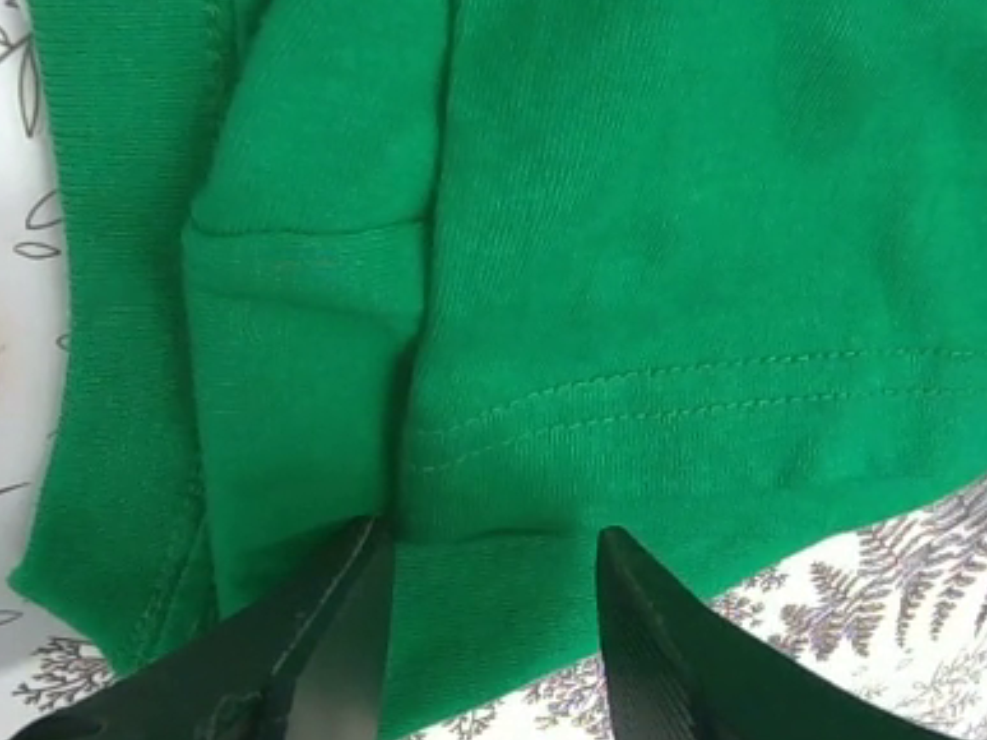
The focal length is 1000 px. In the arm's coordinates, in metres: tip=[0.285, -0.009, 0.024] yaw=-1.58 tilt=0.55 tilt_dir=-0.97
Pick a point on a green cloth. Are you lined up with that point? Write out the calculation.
Green cloth: pixel (687, 172)
Spot straight below the gripper: (482, 539)
Offset right in the image ≈ 0.028 m
Offset up in the image ≈ 0.053 m
Image right, in the arm's axes = (cos(yaw), sin(yaw)) = (cos(-1.58), sin(-1.58)) = (-0.009, -1.000)
Image up, in the arm's axes = (-sin(yaw), cos(yaw)) = (1.000, -0.009)
Move = offset right × image right + offset up × image up = 0.028 × (-0.009, -1.000) + 0.053 × (1.000, -0.009) = (0.053, -0.028) m
Target = tip + move = (0.285, -0.009) + (0.053, -0.028) = (0.338, -0.037) m
Length of the move = √(0.053² + (-0.028)²) = 0.060 m
Lined up (within 0.02 m)? 0.060 ≥ 0.02, so no
